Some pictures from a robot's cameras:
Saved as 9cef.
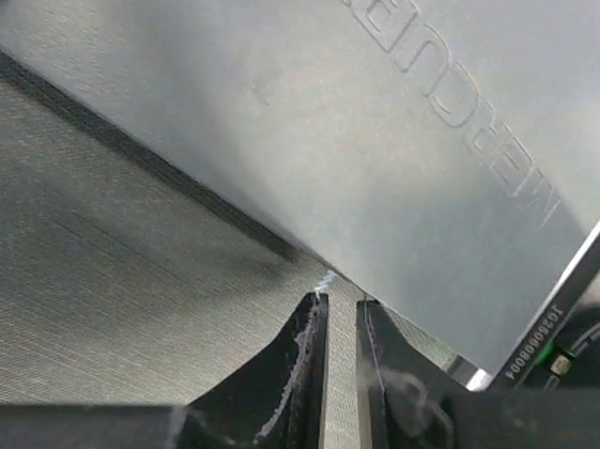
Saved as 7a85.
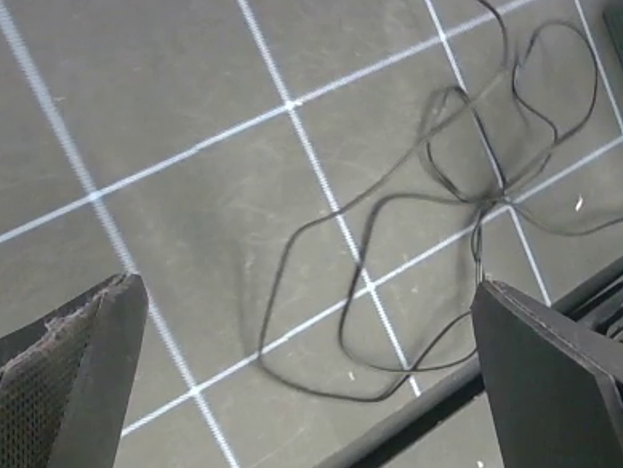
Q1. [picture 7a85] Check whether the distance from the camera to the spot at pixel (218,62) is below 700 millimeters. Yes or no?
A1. yes

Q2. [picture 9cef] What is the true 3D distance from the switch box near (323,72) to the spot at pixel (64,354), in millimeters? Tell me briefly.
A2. Looks like 85 millimeters.

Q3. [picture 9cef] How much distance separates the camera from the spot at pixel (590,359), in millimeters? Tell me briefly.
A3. That's 205 millimeters.

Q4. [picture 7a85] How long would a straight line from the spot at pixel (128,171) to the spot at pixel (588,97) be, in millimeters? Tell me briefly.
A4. Roughly 289 millimeters.

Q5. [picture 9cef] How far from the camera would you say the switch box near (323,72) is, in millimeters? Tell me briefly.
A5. Estimated at 111 millimeters.

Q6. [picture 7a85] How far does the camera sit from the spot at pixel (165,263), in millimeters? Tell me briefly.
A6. 313 millimeters, roughly.

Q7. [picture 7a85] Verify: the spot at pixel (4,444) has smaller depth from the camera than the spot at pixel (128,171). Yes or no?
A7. yes

